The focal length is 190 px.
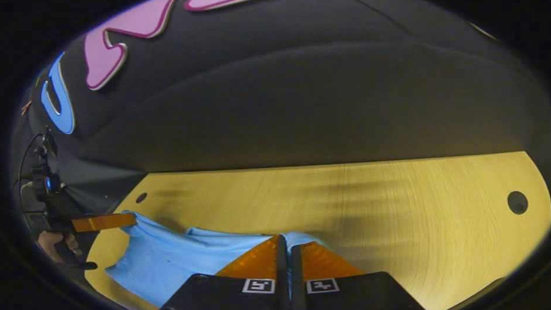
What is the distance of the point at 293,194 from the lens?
32.7cm

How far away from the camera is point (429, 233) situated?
165 millimetres

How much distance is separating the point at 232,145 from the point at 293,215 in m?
0.173

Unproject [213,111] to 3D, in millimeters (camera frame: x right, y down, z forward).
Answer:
(-89, -71, 252)

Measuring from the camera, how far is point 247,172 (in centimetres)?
42.4

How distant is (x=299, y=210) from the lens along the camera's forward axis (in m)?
0.290

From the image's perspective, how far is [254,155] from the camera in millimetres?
355

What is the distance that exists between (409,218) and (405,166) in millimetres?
127

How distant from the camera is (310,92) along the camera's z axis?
0.207 m

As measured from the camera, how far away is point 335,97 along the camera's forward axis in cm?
20.7

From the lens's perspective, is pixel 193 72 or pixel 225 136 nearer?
pixel 193 72

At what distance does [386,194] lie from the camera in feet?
0.834

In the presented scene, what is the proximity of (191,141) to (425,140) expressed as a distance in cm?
41.8

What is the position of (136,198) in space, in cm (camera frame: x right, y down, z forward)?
(-49.0, 16.2, 50.8)

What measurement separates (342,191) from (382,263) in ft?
0.502

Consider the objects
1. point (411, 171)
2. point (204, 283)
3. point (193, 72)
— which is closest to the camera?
point (204, 283)

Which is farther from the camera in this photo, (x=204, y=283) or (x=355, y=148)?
(x=355, y=148)
